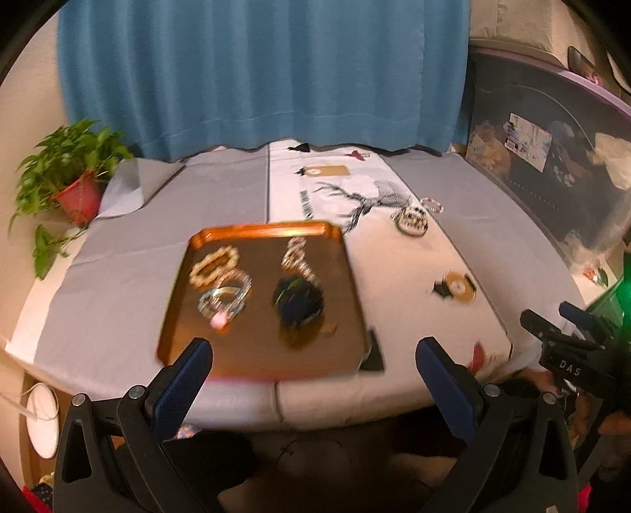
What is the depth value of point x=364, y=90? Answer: 51.1 centimetres
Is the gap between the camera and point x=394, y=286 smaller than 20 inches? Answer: yes
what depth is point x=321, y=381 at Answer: 23.5 centimetres
